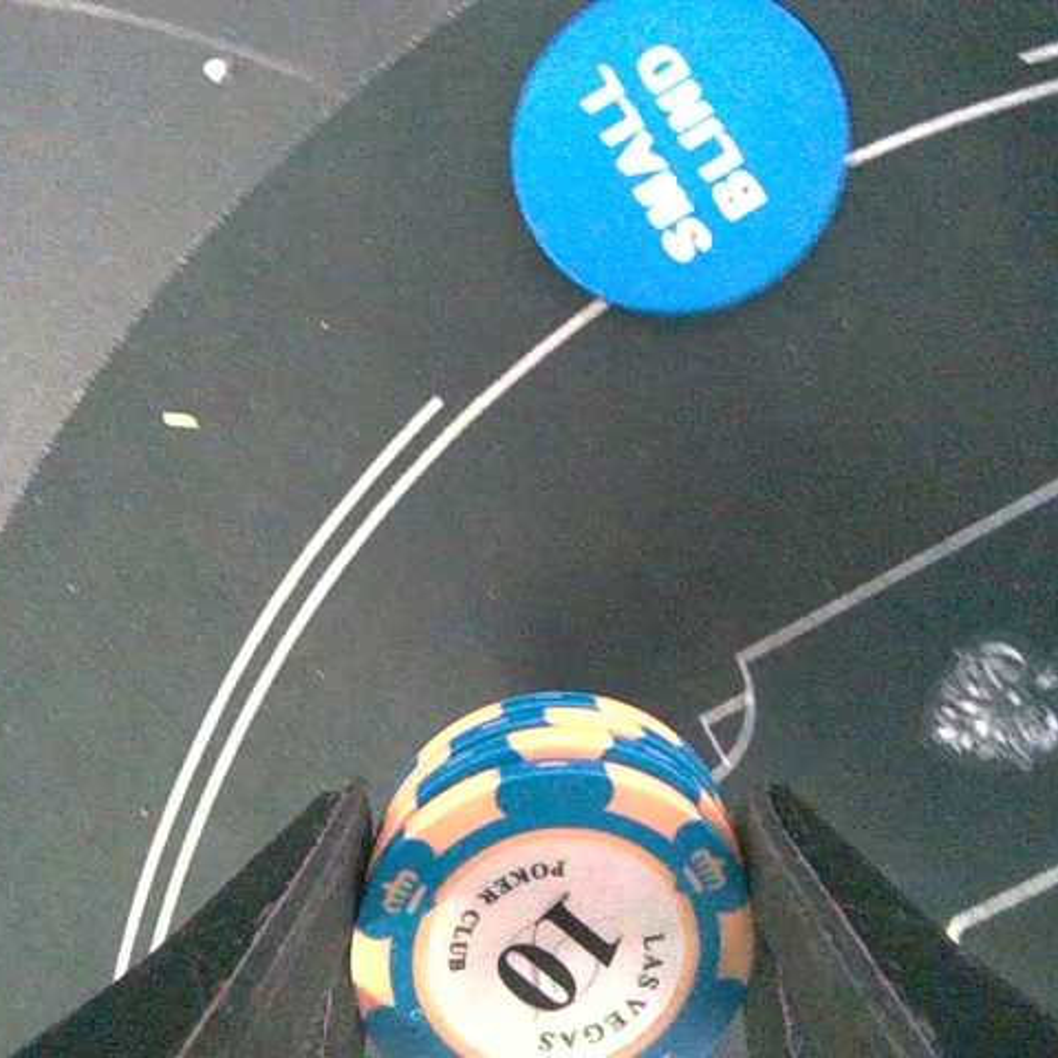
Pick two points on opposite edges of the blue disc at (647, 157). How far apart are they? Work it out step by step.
Physical size ≈ 4.8 cm
Edges: (512, 157), (845, 157)
Size in pixels = 845 − 512 = 333 px
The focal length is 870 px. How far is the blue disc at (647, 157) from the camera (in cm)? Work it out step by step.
Distance from the camera = focal length × physical size / size in pixels = 870 × 4.8 / 333 = 12.5 cm
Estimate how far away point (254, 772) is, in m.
0.14
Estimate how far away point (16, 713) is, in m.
0.14
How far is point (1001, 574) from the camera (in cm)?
12.4
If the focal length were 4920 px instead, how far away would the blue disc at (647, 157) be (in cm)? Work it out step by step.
Distance from the camera = focal length × physical size / size in pixels = 4920 × 4.8 / 333 = 70.9 cm
